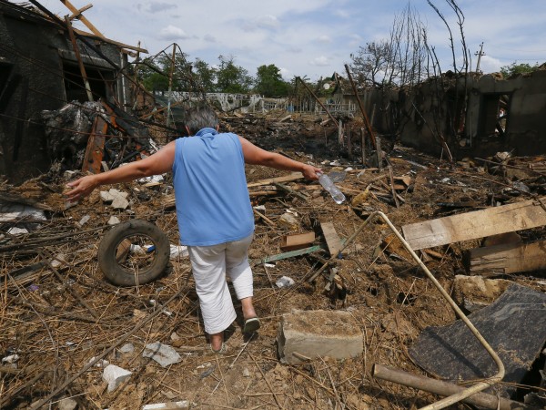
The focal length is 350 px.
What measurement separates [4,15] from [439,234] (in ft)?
27.8

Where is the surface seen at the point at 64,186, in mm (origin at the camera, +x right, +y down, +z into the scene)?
(-3854, -344, 6531)

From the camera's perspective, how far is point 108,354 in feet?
8.82

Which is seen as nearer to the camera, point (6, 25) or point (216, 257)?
point (216, 257)

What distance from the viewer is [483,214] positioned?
371cm

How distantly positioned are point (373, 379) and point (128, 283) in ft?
8.24

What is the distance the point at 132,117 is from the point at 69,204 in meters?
3.48

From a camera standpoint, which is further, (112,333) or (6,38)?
(6,38)

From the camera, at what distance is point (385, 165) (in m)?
9.08

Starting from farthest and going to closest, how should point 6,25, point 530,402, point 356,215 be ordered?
point 6,25 → point 356,215 → point 530,402

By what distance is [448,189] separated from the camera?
23.4 ft

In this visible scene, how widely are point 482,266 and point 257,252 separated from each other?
2.52m

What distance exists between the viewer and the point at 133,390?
93.0 inches

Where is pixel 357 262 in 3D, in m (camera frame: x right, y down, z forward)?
(0.95, 0.65, 4.00)

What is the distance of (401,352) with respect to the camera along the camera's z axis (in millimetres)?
2771

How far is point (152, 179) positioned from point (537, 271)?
648 centimetres

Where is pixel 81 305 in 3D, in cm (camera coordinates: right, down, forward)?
(-183, 96, 338)

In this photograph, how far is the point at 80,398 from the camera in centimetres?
229

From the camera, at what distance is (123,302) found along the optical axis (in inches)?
136

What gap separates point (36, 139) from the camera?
25.6ft

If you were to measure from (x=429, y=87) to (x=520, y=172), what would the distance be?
6.60 metres

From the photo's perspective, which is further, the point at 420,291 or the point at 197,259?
the point at 420,291

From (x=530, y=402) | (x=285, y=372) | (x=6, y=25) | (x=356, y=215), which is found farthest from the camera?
(x=6, y=25)
